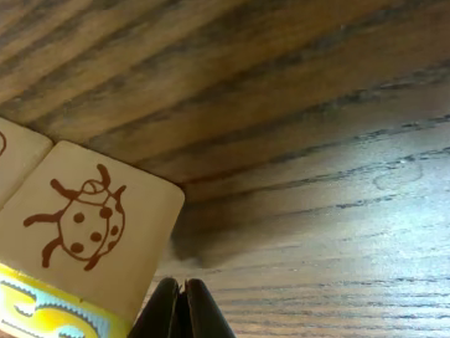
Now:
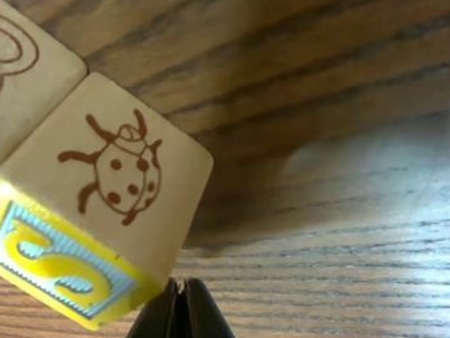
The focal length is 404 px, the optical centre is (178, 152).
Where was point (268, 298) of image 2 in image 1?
hidden
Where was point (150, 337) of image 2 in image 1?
on the gripper
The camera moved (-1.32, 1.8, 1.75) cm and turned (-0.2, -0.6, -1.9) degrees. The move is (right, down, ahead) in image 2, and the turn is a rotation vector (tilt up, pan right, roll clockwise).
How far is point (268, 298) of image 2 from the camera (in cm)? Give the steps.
Match in image 1: hidden, so can't triangulate
Estimated depth ~ 10.6 cm
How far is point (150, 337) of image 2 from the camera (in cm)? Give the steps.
Match in image 1: it moves with the camera, so can't triangulate
Estimated depth ~ 6.5 cm
